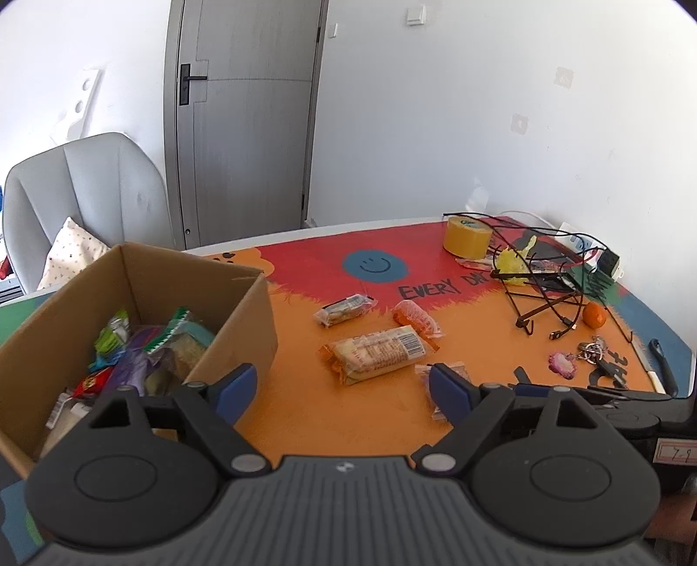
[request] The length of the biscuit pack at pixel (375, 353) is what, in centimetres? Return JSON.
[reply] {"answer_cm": 8.9}
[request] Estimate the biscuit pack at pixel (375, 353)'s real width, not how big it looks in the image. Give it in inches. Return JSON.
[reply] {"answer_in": 1.6}
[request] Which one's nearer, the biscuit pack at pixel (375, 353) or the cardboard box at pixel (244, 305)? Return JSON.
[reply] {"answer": "cardboard box"}
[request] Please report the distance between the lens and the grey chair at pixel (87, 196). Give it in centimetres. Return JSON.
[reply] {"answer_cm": 60.2}
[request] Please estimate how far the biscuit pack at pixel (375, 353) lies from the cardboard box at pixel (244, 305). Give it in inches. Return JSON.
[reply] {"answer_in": 5.3}
